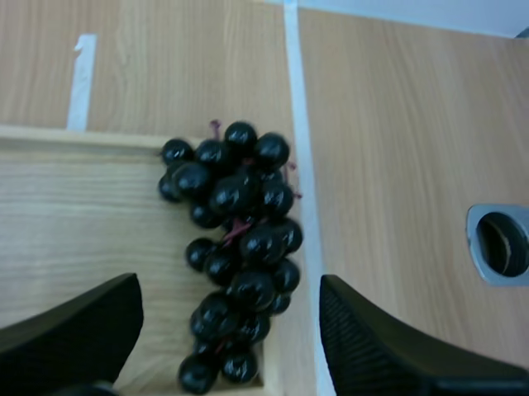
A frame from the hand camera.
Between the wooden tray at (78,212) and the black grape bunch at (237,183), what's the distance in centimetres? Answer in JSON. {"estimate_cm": 11.1}
